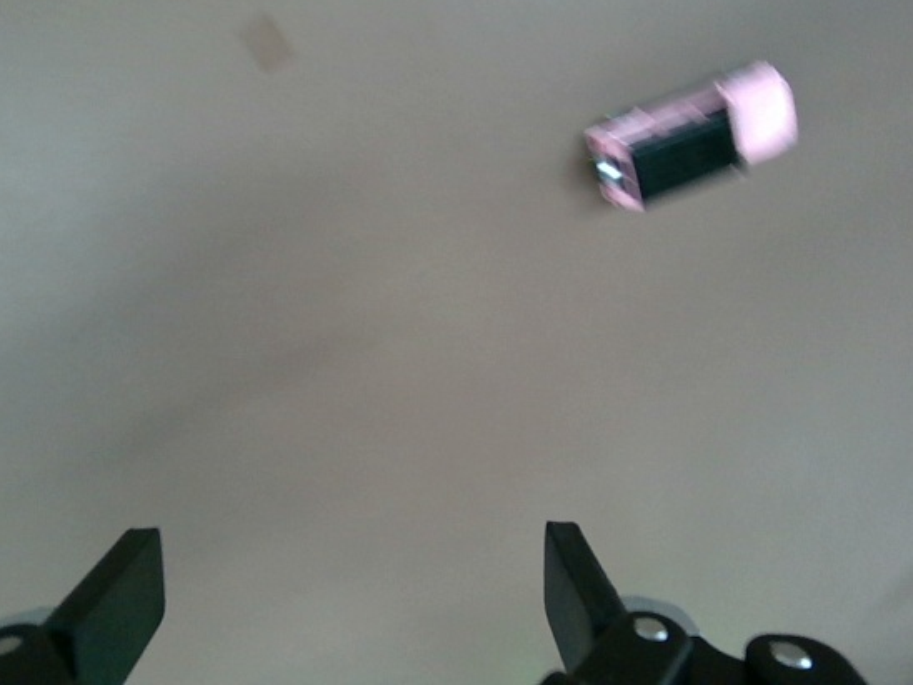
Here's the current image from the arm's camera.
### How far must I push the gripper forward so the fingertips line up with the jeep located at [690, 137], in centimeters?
24.5 cm

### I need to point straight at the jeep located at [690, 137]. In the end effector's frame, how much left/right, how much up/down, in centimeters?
right 19.0 cm, up 13.7 cm

